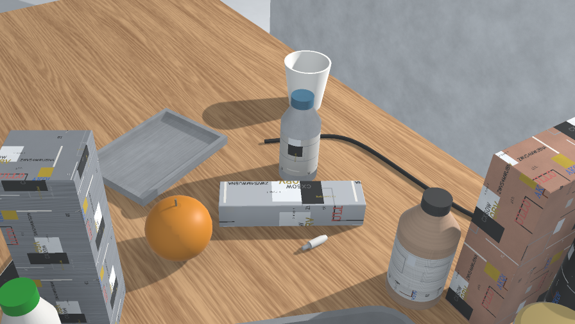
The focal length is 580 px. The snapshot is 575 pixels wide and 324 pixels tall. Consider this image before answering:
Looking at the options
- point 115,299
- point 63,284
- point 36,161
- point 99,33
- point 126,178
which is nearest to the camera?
point 36,161

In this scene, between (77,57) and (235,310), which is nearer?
(235,310)

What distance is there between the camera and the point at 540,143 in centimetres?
54.3

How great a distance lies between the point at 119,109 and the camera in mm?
930

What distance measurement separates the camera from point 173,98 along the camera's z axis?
0.96 m

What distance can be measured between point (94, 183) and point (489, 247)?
38.2 centimetres

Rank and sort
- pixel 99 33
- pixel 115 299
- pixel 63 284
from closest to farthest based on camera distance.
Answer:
1. pixel 63 284
2. pixel 115 299
3. pixel 99 33

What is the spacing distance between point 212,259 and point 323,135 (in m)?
0.29

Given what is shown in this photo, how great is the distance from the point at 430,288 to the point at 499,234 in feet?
0.36

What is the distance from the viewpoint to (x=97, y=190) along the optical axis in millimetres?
529

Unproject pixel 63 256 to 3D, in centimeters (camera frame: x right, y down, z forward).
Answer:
(-19.8, 8.3, 51.3)

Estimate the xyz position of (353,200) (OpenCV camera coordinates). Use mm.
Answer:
(84, 48, 730)

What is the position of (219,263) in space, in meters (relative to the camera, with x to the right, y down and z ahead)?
(-0.081, 0.120, 0.688)

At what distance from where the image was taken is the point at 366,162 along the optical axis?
0.85 metres

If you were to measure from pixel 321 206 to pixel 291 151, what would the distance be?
93 mm

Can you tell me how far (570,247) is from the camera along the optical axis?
0.57m

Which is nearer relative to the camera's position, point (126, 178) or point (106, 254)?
point (106, 254)

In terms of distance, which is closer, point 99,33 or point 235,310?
point 235,310

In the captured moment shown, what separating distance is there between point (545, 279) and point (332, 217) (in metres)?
0.25

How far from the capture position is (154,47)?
1095 mm

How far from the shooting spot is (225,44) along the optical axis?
1.12 metres

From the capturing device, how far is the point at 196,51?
109.0 centimetres

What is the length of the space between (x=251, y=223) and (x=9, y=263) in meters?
0.28
